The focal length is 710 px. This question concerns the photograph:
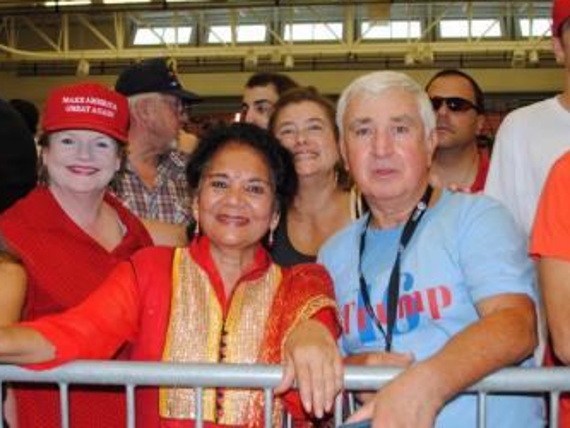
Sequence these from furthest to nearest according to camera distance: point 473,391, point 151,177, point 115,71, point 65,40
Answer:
point 115,71
point 65,40
point 151,177
point 473,391

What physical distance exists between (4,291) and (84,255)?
1.66 feet

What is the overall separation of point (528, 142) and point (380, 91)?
4.20 ft

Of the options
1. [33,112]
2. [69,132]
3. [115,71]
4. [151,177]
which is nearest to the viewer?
[69,132]

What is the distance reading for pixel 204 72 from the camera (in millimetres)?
22604

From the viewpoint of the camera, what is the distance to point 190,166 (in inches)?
94.9

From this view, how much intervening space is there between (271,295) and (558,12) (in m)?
2.07

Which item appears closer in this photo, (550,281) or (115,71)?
(550,281)

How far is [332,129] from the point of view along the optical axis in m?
3.31

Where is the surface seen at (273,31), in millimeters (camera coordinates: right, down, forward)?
(-351, -5207, 20068)

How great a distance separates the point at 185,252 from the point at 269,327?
38cm

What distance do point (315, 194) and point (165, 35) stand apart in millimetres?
19895

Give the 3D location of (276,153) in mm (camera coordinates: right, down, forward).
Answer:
(-31, -208, 2415)

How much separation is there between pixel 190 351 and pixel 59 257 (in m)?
0.69

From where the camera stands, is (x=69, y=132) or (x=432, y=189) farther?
(x=69, y=132)

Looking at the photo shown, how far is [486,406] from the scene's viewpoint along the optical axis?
6.17 ft

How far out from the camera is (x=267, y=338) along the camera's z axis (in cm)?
205

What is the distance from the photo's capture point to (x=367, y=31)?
21.0 meters

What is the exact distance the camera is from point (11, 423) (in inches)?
89.4

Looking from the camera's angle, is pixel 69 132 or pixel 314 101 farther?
pixel 314 101

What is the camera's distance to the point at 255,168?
2.27 m

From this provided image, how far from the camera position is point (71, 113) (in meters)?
2.57

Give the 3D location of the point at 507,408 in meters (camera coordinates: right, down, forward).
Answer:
(0.60, 0.52, 1.97)
